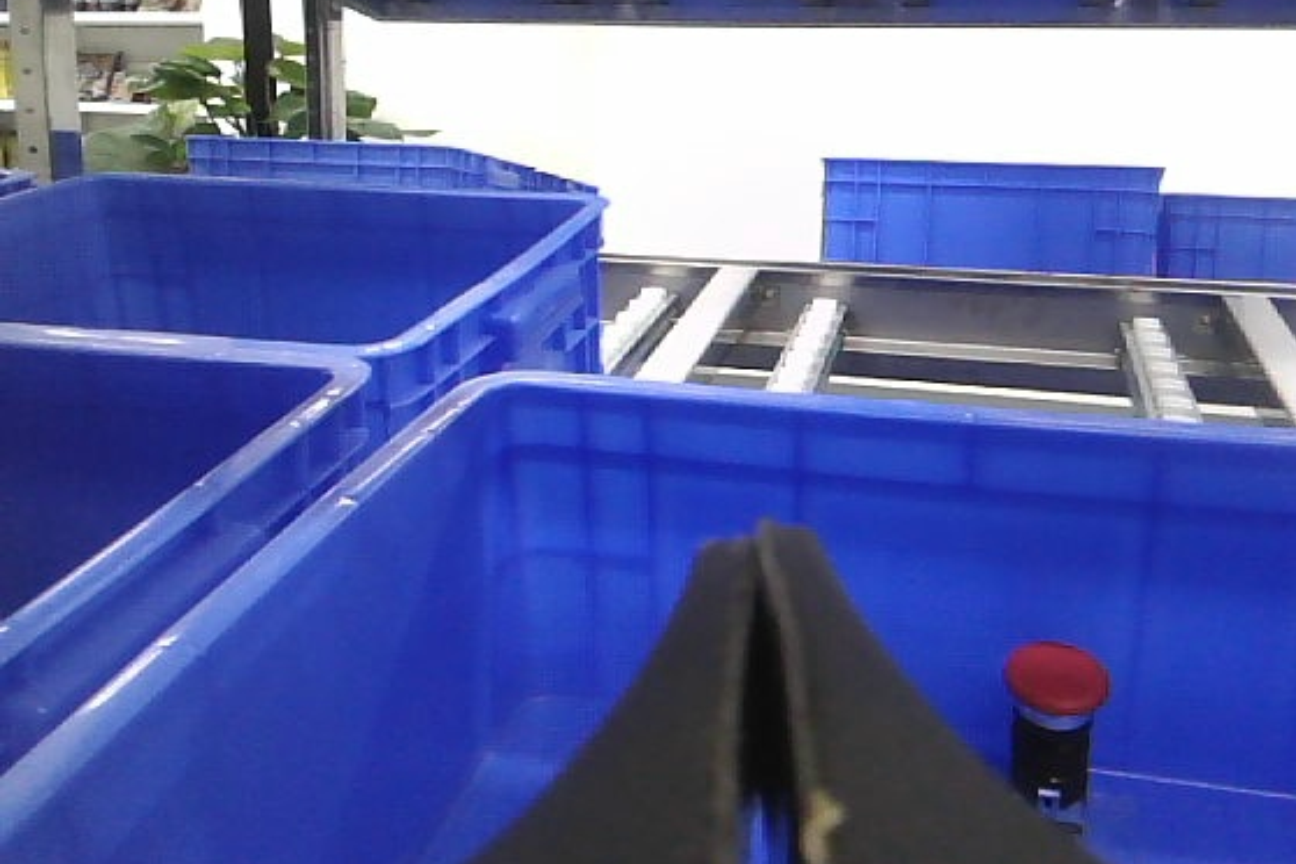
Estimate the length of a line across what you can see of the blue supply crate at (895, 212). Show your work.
True size ≈ 43.4 cm
Opposite edges: (826, 211), (1156, 221)
Size in pixels = sqrt((1156 - 826)^2 + (221 - 211)^2) = 330 px
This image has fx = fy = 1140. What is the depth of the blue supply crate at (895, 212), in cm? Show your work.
Distance = focal length * true size / size in pixels = 1140 * 43.4 / 330 = 149.9 cm
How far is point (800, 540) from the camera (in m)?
0.109
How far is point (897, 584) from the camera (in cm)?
47.8
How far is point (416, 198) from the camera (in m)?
0.832
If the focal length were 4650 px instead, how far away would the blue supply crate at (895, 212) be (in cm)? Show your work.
Distance = focal length * true size / size in pixels = 4650 * 43.4 / 330 = 611.5 cm
